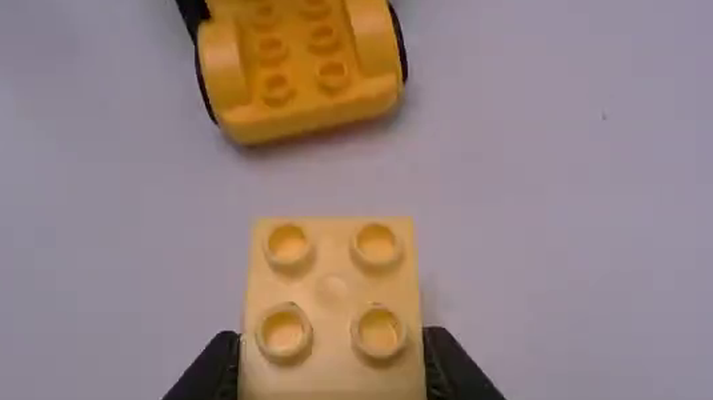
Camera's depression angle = 57 deg
